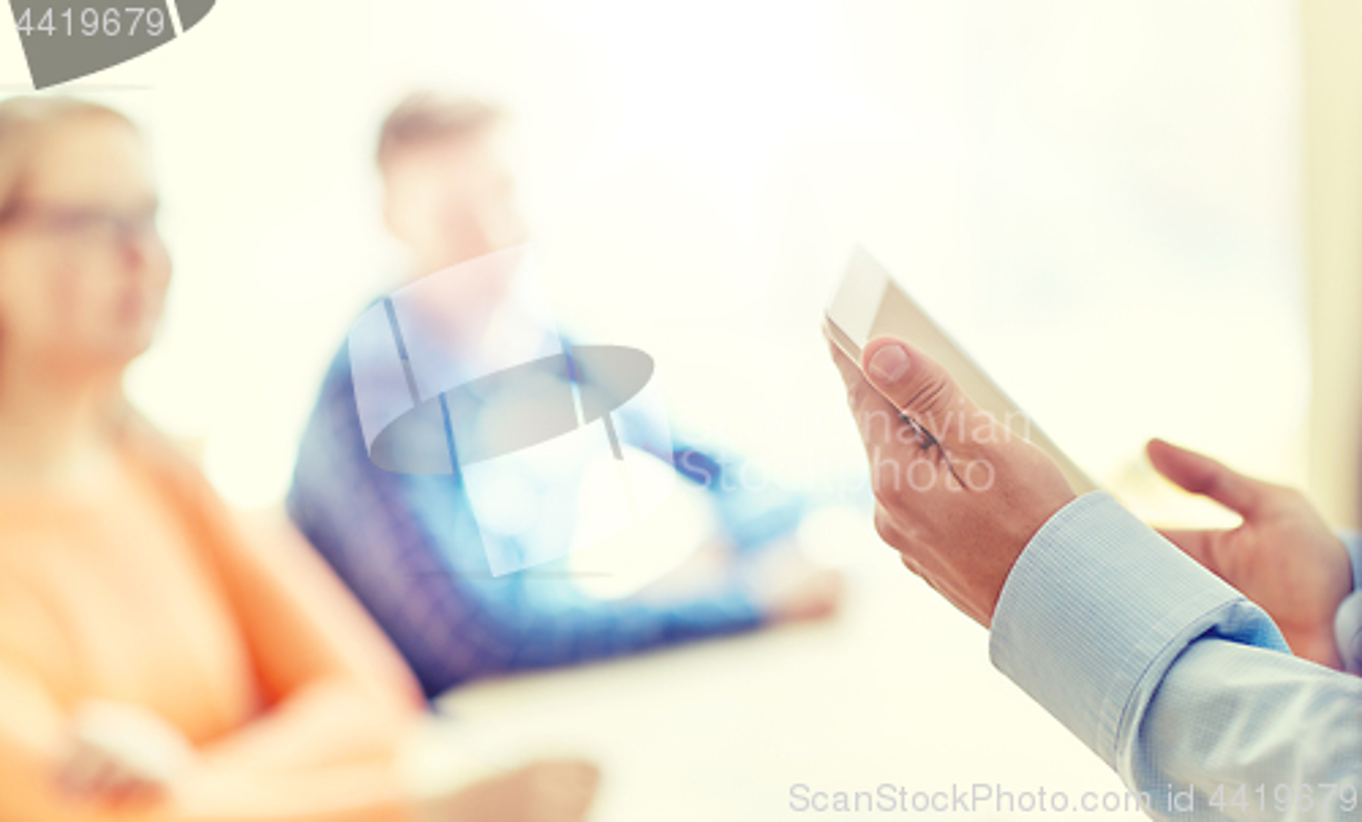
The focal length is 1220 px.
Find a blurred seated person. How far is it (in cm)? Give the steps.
Position in the image: (437, 518)
Edges: (382, 126), (611, 654)
Size in the image = sqrt((611 - 382)^2 + (654 - 126)^2) = 576 px
Actual size: about 75.0 cm
Distance from the camera = focal length * actual size / size in the image = 1220 * 75.0 / 576 = 158.9 cm
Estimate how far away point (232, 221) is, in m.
1.545
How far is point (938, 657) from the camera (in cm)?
173.2
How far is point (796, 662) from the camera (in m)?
1.685
